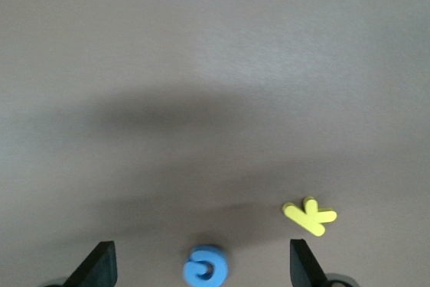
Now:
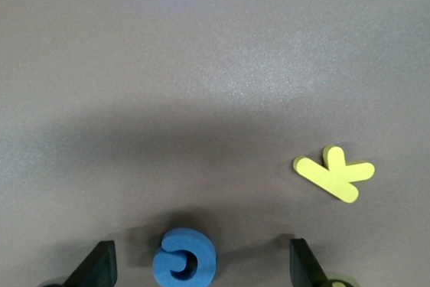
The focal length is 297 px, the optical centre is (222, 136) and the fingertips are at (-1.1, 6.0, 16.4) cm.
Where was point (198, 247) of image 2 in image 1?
[215, 259]
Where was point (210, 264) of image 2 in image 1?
[223, 270]
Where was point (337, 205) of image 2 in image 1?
[310, 237]
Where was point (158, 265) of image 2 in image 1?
[187, 269]
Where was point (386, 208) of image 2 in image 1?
[342, 240]
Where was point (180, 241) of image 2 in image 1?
[203, 254]
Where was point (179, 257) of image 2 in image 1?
[202, 265]
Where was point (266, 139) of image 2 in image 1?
[264, 187]
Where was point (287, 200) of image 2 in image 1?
[277, 231]
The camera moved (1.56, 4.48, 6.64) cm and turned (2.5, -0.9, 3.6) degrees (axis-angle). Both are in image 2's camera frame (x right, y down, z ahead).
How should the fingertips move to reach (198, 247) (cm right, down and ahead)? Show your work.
Same point in image 1: (215, 259)
Lens distortion: small
With the camera's turn undone = (215, 259) rotated by (-2.5, 0.9, -3.6) degrees = (228, 275)
Shift in x = 228 - 198 = 30 px
Pixels from centre = 228 - 222 = 6 px
Depth = (focal length · move right - pixels from centre · move ahead) / shift = (297 · 1.56 - 6 · 6.64) / 30 = (463.32 - 39.84) / 30 = 423.48 / 30 = 14.1 cm
Right of the camera = (x - centre x) · depth / focal length = (198 - 222) · 14.1 / 297 = -1.1 cm
Down from the camera = (y - centre y) · depth / focal length = (247 - 136) · 14.1 / 297 = 5.3 cm
Offset = (right, down, depth) - fingertips = (-1.1, 5.3, 14.1) - (-1.1, 6.0, 16.4) = (0.0, -0.7, -2.3) cm
Between the fingers? yes
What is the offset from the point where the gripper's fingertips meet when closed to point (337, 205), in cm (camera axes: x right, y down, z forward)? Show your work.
Same point in image 1: (310, 237)
Lens distortion: small
With the camera's turn undone = (310, 237) rotated by (-2.5, 0.9, -3.6) degrees = (323, 246)
Shift in y = 246 - 205 = 41 px
Pixels from centre = 246 - 136 = 110 px
Depth = (focal length · move down - pixels from centre · move ahead) / shift = (297 · 4.48 - 110 · 6.64) / 41 = (1330.56 - 730.4) / 41 = 600.16 / 41 = 14.6 cm
Right of the camera = (x - centre x) · depth / focal length = (337 - 222) · 14.6 / 297 = 5.7 cm
Down from the camera = (y - centre y) · depth / focal length = (205 - 136) · 14.6 / 297 = 3.4 cm
Offset = (right, down, depth) - fingertips = (5.7, 3.4, 14.6) - (-1.1, 6.0, 16.4) = (6.8, -2.6, -1.8) cm
Between the fingers? no
